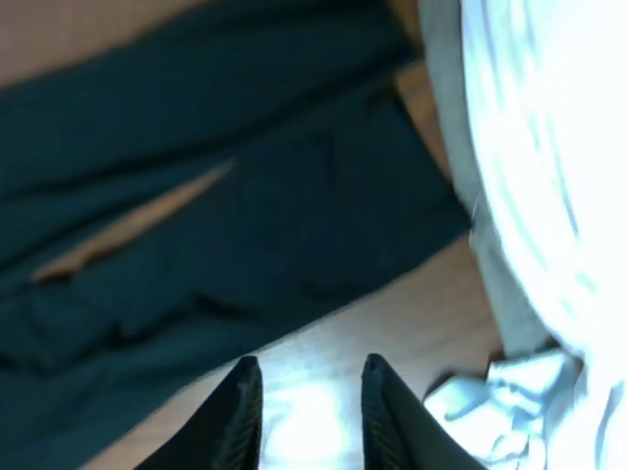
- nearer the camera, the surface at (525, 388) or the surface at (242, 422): The surface at (242, 422)
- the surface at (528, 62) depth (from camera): 27.3 cm
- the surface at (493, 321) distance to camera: 31.5 cm
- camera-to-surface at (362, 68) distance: 30.8 cm
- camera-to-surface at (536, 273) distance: 27.6 cm
